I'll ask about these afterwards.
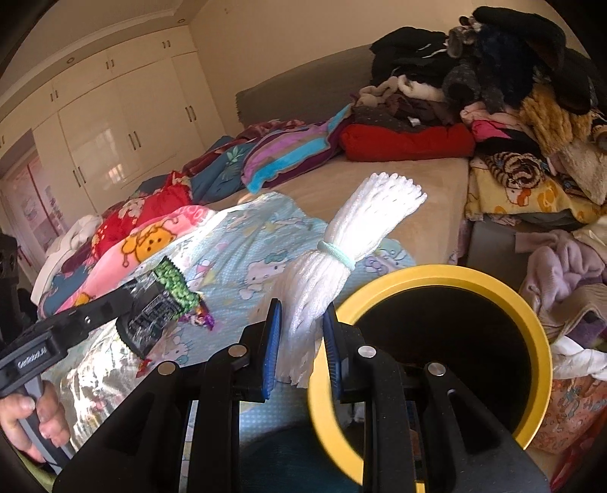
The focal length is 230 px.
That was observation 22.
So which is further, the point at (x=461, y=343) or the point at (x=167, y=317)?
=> The point at (x=461, y=343).
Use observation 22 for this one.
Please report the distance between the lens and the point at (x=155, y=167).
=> About 2239 millimeters.
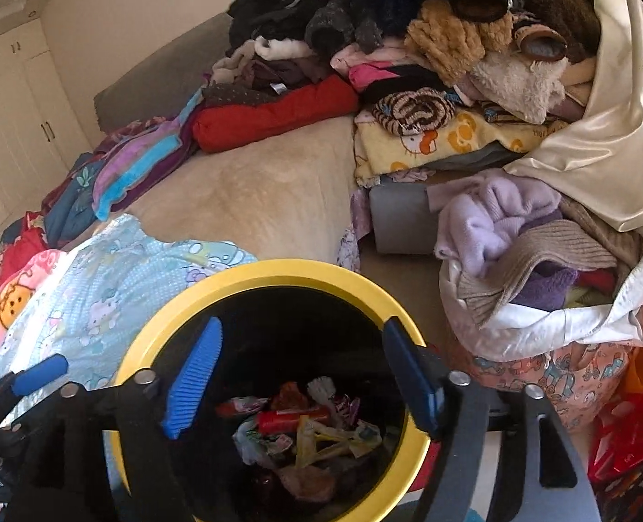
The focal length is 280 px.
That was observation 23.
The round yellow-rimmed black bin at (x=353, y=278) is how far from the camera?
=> About 246 millimeters.
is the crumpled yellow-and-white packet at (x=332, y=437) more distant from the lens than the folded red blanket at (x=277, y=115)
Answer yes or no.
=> No.
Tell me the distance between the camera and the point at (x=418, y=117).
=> About 597 millimeters.
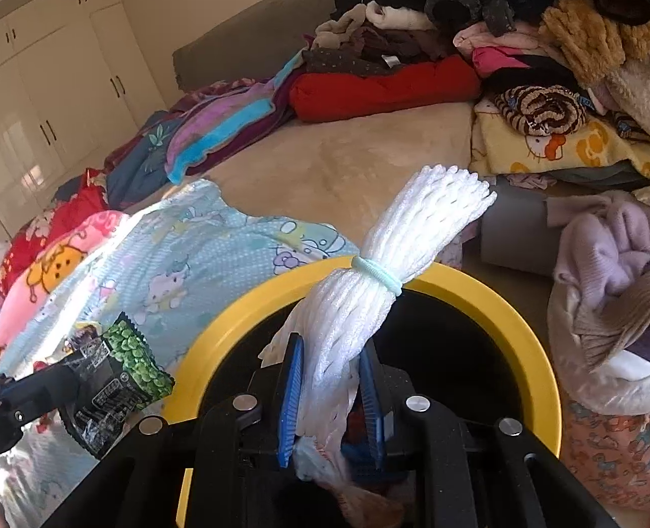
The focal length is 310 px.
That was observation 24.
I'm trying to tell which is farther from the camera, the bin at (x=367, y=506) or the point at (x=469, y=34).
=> The point at (x=469, y=34).
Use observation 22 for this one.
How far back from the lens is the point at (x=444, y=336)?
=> About 278 millimeters.
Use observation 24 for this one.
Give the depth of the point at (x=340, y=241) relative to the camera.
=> About 389 millimeters.
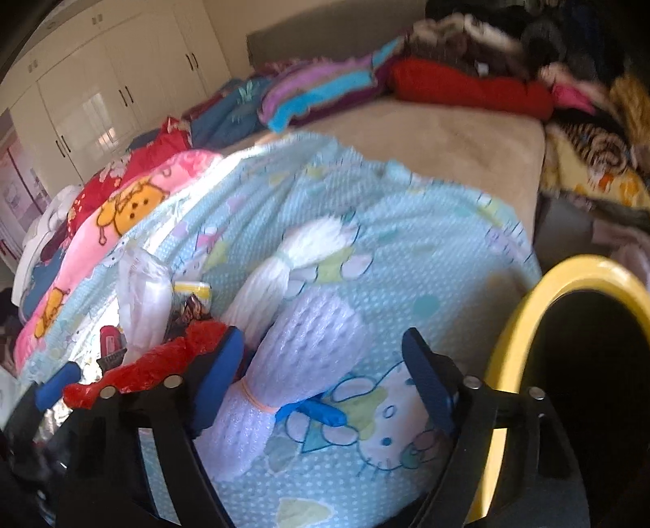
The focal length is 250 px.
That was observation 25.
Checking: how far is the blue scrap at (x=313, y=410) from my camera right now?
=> About 132 millimeters.
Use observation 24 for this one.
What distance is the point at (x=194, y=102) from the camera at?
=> About 1244 millimeters.
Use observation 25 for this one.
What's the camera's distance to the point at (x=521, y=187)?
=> About 274 millimeters.
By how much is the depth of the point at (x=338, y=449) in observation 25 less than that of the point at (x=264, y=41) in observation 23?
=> 565 millimeters.
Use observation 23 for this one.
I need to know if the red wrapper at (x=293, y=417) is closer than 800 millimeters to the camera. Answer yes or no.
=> Yes.
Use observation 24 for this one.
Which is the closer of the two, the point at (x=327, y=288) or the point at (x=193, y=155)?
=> The point at (x=327, y=288).
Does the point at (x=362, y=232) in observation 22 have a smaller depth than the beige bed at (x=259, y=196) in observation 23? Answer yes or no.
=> Yes.
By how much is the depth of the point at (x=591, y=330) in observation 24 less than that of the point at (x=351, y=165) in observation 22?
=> 527 millimeters.
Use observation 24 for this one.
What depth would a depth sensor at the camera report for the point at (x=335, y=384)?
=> About 103 millimeters.
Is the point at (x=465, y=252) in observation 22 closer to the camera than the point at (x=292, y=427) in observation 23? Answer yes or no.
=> No.
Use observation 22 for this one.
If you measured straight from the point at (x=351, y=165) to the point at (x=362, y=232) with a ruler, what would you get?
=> About 755 millimeters.
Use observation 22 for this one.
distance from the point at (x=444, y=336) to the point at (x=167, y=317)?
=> About 343 millimeters.
